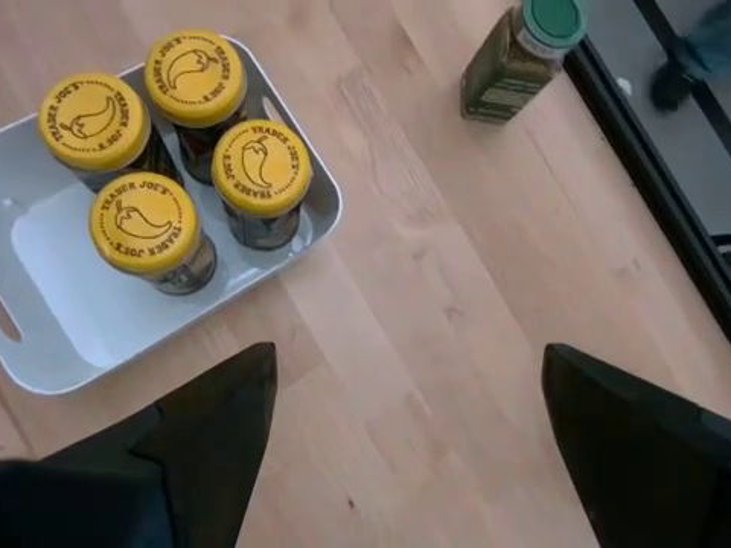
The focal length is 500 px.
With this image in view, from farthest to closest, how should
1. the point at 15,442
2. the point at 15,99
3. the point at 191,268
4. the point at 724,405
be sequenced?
the point at 724,405
the point at 15,99
the point at 15,442
the point at 191,268

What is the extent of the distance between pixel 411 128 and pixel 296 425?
239mm

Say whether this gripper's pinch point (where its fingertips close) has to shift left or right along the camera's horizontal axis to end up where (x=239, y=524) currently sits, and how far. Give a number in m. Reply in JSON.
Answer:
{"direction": "left", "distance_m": 0.032}

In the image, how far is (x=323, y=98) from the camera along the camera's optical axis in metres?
0.378

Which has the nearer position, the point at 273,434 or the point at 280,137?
the point at 280,137

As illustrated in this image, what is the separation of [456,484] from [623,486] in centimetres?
29.9

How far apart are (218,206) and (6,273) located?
0.436 ft

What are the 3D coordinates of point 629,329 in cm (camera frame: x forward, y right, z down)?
(39.5, 21.2, 4.5)

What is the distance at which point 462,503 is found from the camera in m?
0.351

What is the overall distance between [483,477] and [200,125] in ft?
0.983

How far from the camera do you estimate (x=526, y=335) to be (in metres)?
0.380

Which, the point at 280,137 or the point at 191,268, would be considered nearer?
the point at 280,137

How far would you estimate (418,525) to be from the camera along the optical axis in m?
0.343

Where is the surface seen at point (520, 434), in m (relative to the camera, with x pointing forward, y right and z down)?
(0.366, 0.115, 0.120)

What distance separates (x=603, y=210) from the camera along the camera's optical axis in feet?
1.338

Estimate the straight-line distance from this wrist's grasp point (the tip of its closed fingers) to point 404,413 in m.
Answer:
0.258

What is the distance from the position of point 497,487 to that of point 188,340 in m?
0.244

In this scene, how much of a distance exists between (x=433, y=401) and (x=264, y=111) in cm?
23.0

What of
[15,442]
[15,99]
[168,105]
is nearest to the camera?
[168,105]

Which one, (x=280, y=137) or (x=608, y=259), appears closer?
(x=280, y=137)

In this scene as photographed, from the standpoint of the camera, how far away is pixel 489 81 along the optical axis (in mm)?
347

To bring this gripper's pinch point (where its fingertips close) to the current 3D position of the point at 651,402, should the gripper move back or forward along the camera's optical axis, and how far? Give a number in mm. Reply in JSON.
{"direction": "back", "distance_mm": 34}

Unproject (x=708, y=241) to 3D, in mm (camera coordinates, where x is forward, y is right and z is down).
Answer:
(400, 280, -27)

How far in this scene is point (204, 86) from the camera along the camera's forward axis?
0.808 ft

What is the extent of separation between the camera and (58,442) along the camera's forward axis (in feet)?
1.018

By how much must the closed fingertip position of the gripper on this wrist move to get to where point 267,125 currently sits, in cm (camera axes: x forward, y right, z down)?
(14.2, -6.0, -9.5)

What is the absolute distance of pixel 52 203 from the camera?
1.076 feet
